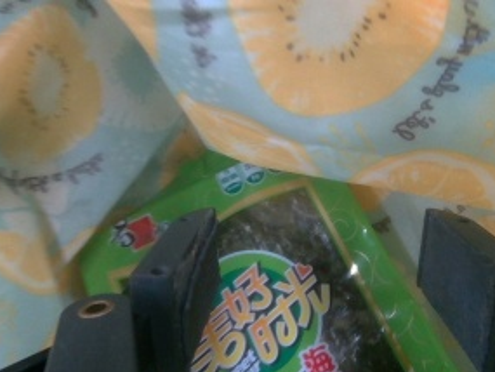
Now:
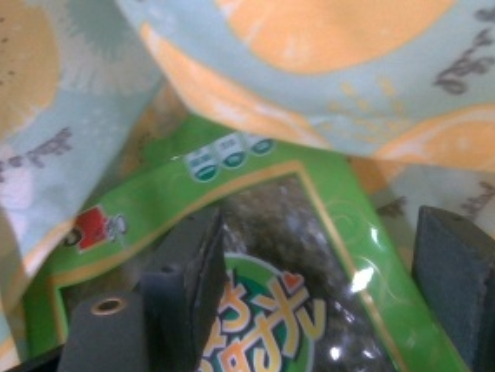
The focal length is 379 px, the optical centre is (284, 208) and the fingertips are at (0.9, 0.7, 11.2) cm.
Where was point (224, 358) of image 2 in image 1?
[254, 330]
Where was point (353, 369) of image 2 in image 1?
[352, 335]
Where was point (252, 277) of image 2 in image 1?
[272, 268]
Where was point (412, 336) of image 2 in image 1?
[395, 308]
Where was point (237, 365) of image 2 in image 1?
[263, 335]
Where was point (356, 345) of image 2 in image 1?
[353, 316]
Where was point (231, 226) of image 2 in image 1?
[254, 229]
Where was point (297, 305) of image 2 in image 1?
[308, 288]
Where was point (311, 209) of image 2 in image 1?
[317, 215]
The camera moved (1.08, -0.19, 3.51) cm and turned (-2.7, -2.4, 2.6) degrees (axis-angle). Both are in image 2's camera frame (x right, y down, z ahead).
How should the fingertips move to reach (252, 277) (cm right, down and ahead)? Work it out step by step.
Same point in image 1: (272, 268)
Lens distortion: small
Without the rotation = (272, 268) rotated by (2.7, 2.4, -2.6) degrees = (290, 250)
Parallax in x = 290 − 252 = 38 px
Pixels from centre = 290 − 284 = 6 px
Depth = (focal length × move right − pixels from centre × move ahead) ÷ parallax = (379 × 1.08 − 6 × 3.51) ÷ 38 = (409.32 − 21.06) ÷ 38 = 388.26 ÷ 38 = 10.2 cm
Right of the camera = (x − centre x) × depth ÷ focal length = (252 − 284) × 10.2 ÷ 379 = -0.9 cm
Down from the camera = (y − centre y) × depth ÷ focal length = (277 − 208) × 10.2 ÷ 379 = 1.9 cm
From the fingertips = (right, down, depth) − fingertips = (-0.9, 1.9, 10.2) − (0.9, 0.7, 11.2) = (-1.8, 1.2, -1.0) cm
Between the fingers? yes
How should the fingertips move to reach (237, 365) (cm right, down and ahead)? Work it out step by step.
Same point in image 1: (263, 335)
Lens distortion: small
Without the rotation = (263, 335) rotated by (2.7, 2.4, -2.6) degrees = (284, 316)
Parallax in y = 316 − 365 = -49 px
Pixels from centre = 316 − 208 = 108 px
Depth = (focal length × move down − pixels from centre × move ahead) ÷ parallax = (379 × (-0.19) − 108 × 3.51) ÷ (-49) = (-72.01 − 379.08) ÷ (-49) = -451.09 ÷ (-49) = 9.2 cm
Right of the camera = (x − centre x) × depth ÷ focal length = (237 − 284) × 9.2 ÷ 379 = -1.1 cm
Down from the camera = (y − centre y) × depth ÷ focal length = (365 − 208) × 9.2 ÷ 379 = 3.8 cm
From the fingertips = (right, down, depth) − fingertips = (-1.1, 3.8, 9.2) − (0.9, 0.7, 11.2) = (-2.0, 3.1, -2.0) cm
Between the fingers? no
